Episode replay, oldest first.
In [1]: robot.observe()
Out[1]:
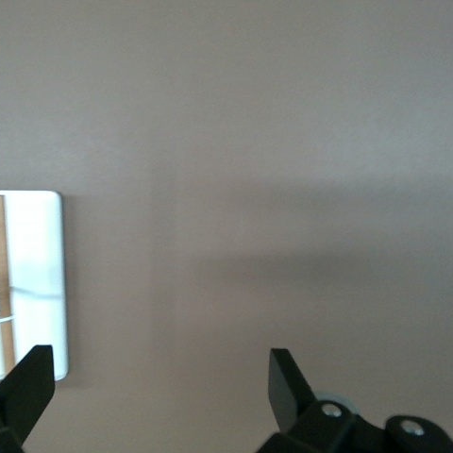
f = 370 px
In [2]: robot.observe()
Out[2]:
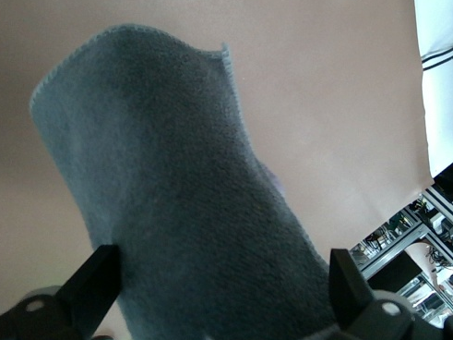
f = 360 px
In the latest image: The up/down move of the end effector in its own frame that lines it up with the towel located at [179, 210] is 0.032 metres up.
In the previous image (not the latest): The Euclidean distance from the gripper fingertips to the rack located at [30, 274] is 0.336 metres.
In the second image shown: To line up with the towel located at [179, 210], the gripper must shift left.
